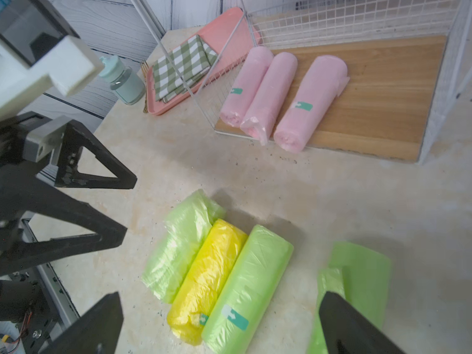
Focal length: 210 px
What is the vertical displacement of the small teal label seen at (233, 317) from the gripper axis in the gripper frame? down by 4.8 in
Give me the side offset to the small teal label seen at (233, 317), measured from the fingertips. right by 0.4 in
What's the horizontal offset of the green roll seen at (261, 264) from the tool tip in this view? right by 1.6 in
After going 2 in forward, am I still short of the green roll seen at (261, 264)? Return a boolean. true
If the hand keeps moving straight where it points, how far until the fingertips are level with the small teal label seen at (233, 317)? about 2.7 in
